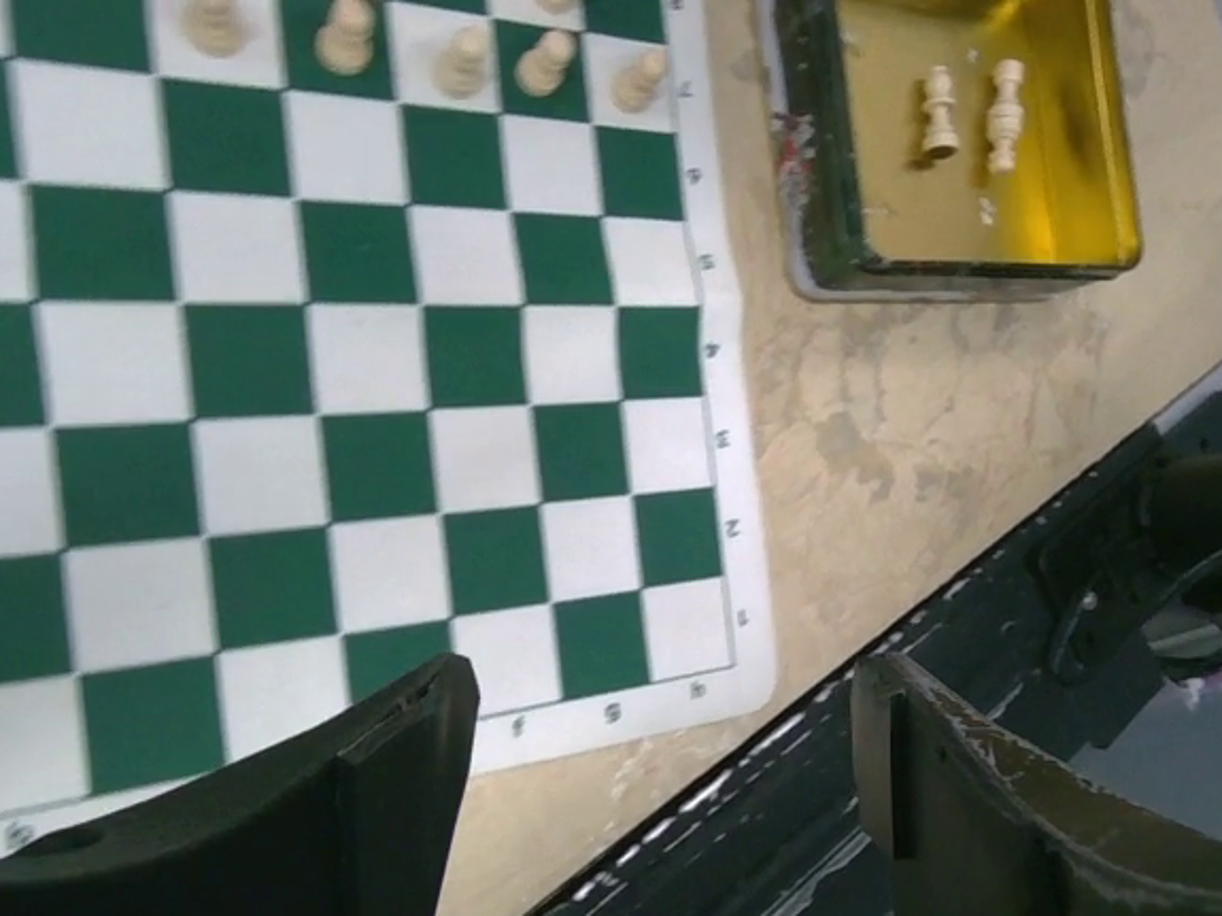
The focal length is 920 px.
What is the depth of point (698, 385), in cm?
37.5
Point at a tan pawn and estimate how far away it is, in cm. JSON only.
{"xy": [638, 79], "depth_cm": 35.6}
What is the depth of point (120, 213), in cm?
27.9
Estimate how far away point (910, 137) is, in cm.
43.6
